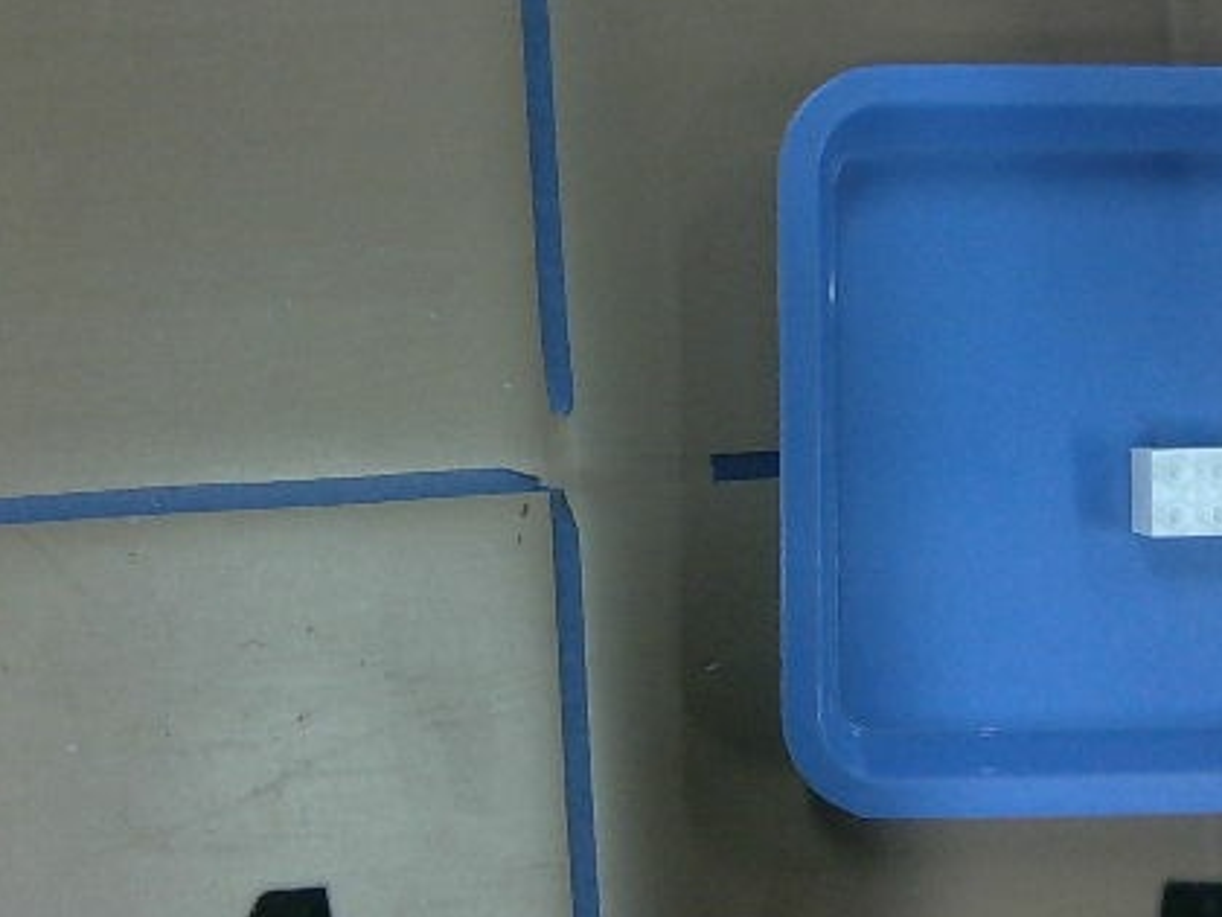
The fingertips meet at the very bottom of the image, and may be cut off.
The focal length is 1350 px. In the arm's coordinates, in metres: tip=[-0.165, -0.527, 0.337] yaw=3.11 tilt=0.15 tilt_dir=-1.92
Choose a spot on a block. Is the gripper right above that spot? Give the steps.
Block: pixel (1185, 490)
Going straight down, the gripper lands at: (648, 593)
Error right in the picture: about 0.196 m
Error up in the picture: about 0.035 m
Picture right, in the arm's axes = (cos(yaw), sin(yaw)) = (cos(3.11), sin(3.11)) = (-1.000, 0.032)
Picture up, in the arm's axes = (-sin(yaw), cos(yaw)) = (-0.032, -1.000)
Move = error right * picture right + error up * picture up = 0.196 * (-1.000, 0.032) + 0.035 * (-0.032, -1.000) = (-0.197, -0.029) m
Target = tip + move = (-0.165, -0.527) + (-0.197, -0.029) = (-0.362, -0.556) m
Length of the move = sqrt((-0.197)^2 + (-0.029)^2) = 0.199 m
Lined up (within 0.02 m)? 0.199 >= 0.02, so no
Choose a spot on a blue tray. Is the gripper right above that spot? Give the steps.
Blue tray: pixel (1057, 266)
Going straight down, the gripper lands at: (648, 593)
Error right in the picture: about 0.156 m
Error up in the picture: about 0.119 m
Picture right, in the arm's axes = (cos(yaw), sin(yaw)) = (cos(3.11), sin(3.11)) = (-1.000, 0.032)
Picture up, in the arm's axes = (-sin(yaw), cos(yaw)) = (-0.032, -1.000)
Move = error right * picture right + error up * picture up = 0.156 * (-1.000, 0.032) + 0.119 * (-0.032, -1.000) = (-0.160, -0.114) m
Target = tip + move = (-0.165, -0.527) + (-0.160, -0.114) = (-0.325, -0.641) m
Length of the move = sqrt((-0.160)^2 + (-0.114)^2) = 0.196 m
Lined up (within 0.02 m)? 0.196 >= 0.02, so no
